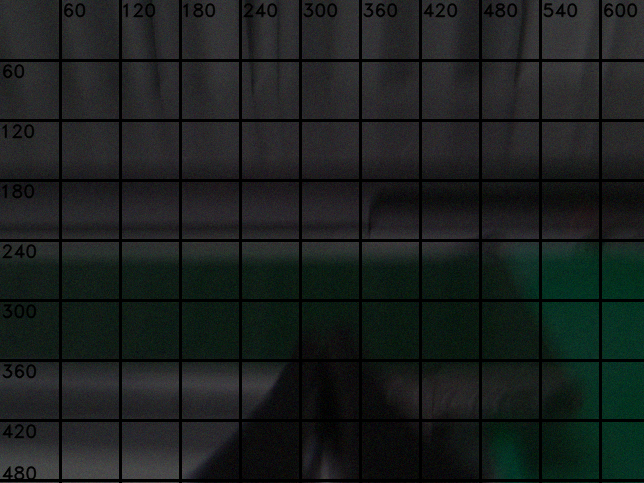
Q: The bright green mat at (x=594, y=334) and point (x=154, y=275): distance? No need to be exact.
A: 15 in
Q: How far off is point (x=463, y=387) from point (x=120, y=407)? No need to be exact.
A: 10 in
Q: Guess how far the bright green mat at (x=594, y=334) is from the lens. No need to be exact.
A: 17 in
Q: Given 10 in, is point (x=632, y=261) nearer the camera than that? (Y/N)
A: N
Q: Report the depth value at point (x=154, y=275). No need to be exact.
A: 16 in
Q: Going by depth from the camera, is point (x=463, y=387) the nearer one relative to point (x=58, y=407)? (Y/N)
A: Y
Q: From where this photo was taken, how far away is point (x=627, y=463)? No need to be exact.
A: 13 in
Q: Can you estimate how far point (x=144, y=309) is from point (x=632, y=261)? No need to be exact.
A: 18 in
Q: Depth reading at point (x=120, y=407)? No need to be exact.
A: 15 in
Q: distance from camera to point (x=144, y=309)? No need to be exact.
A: 15 in
